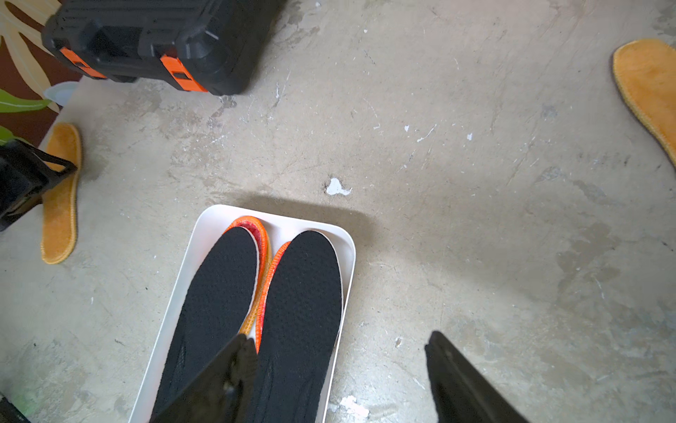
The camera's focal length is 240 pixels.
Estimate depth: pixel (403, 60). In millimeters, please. It's roughly 319 millimeters from the lens.
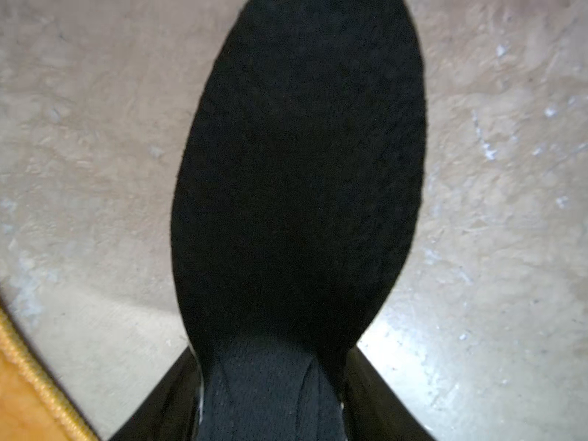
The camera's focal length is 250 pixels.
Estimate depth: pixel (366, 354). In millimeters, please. It's roughly 115 millimeters from the lens.
